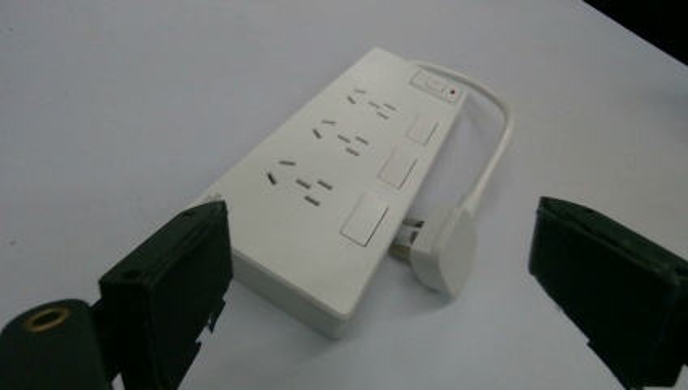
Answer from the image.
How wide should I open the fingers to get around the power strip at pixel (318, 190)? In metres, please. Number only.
0.084

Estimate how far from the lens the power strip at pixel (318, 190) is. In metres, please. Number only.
0.177

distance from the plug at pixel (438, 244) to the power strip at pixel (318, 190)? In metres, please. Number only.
0.063

